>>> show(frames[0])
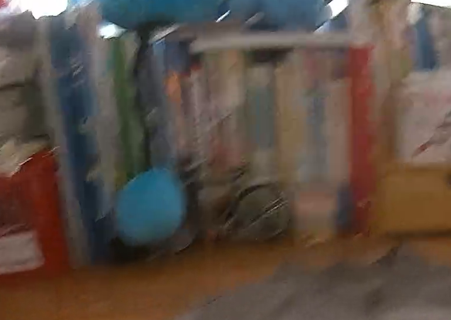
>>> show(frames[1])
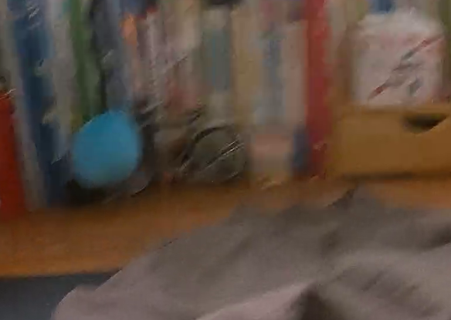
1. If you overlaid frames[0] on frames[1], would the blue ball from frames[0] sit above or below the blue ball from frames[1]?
below
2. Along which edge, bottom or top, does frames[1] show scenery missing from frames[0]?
bottom
